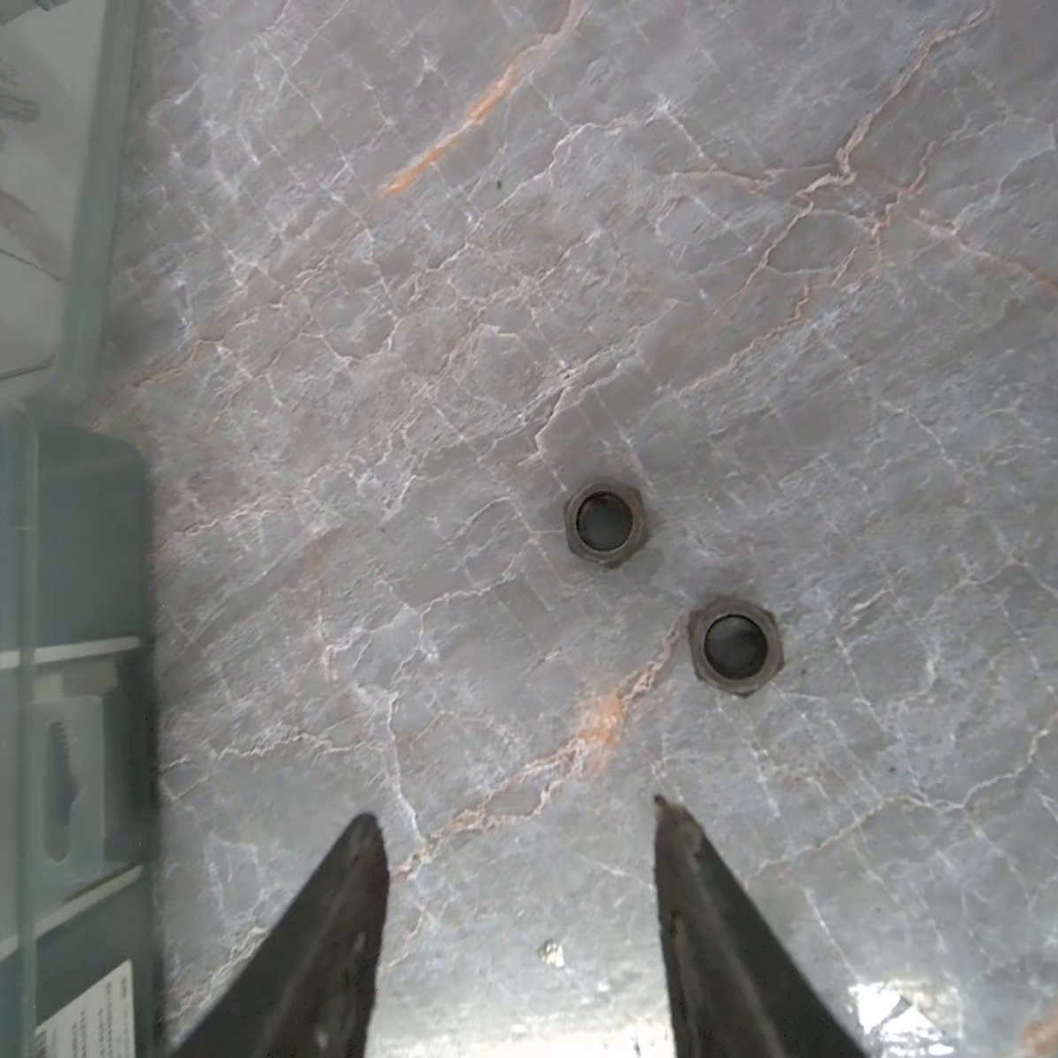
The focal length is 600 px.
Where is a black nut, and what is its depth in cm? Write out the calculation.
Pixel: (733, 629)
Opposite edges: (692, 655), (778, 637)
Size in pixels = √((778 - 692)² + (655 - 637)²) = 88 px
Actual size ≈ 2.0 cm
Depth = focal length × actual size / size in pixels = 600 × 2.0 / 88 = 13.6 cm
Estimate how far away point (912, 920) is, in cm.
13.8
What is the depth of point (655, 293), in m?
0.168
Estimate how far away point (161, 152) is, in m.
0.220
